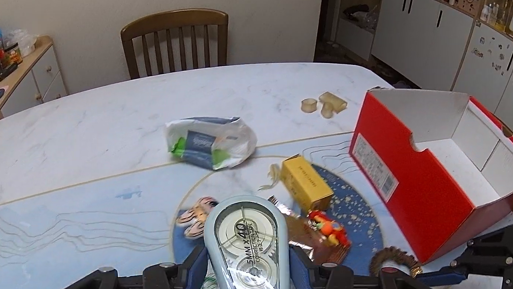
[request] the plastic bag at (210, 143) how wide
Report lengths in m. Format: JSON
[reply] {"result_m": 0.069}
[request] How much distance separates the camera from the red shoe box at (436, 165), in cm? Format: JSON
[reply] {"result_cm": 23.8}
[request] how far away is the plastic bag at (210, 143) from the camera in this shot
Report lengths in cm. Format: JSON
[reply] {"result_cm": 35.1}
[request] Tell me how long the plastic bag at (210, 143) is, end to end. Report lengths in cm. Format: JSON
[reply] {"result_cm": 12.1}
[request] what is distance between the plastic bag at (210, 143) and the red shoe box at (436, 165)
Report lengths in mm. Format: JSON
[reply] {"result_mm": 270}
